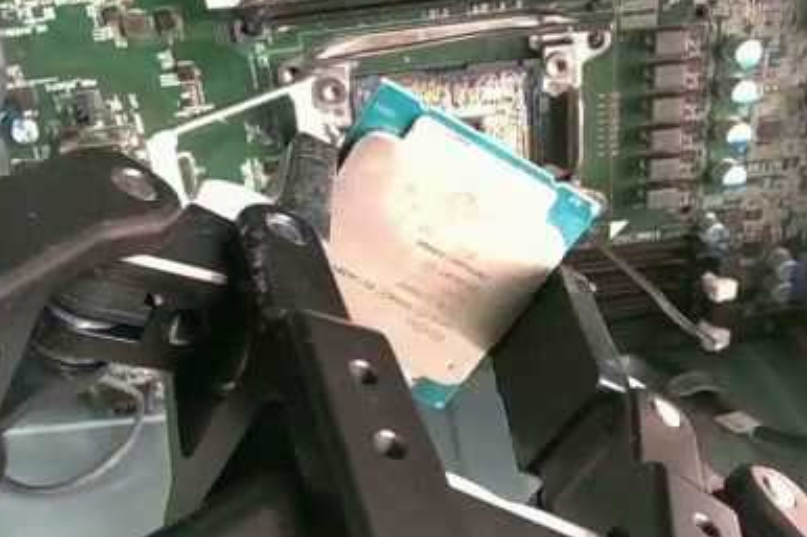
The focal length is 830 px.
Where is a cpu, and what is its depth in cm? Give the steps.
Location: (458, 241)
Opposite edges: (335, 187), (523, 308)
Span in the image = sqrt((523 - 335)^2 + (308 - 187)^2) = 224 px
Real span: about 4.1 cm
Depth = focal length * real span / span in the image = 830 * 4.1 / 224 = 15.2 cm
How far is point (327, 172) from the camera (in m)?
0.136
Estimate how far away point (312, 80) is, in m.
0.252
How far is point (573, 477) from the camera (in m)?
0.119
